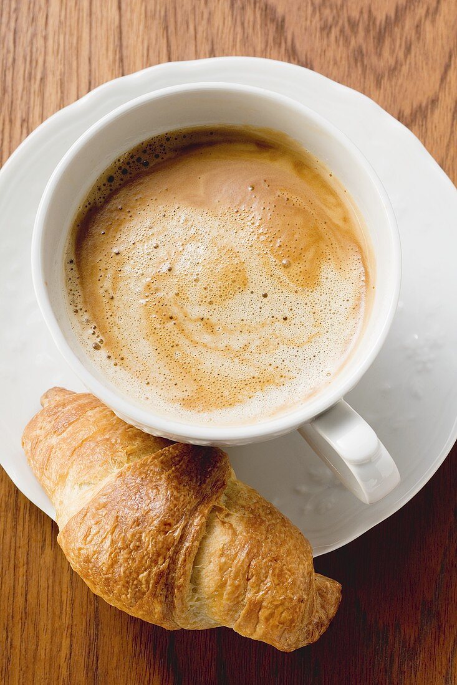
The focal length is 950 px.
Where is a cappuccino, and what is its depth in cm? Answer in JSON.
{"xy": [218, 274], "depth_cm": 26.5}
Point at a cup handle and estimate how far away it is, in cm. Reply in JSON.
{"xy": [352, 453], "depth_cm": 23.8}
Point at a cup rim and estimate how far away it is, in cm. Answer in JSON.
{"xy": [158, 418], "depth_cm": 24.4}
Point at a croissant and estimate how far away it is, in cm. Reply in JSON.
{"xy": [174, 527], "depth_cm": 26.2}
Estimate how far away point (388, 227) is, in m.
0.254
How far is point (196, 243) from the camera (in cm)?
26.6
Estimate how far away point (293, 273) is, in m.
0.266
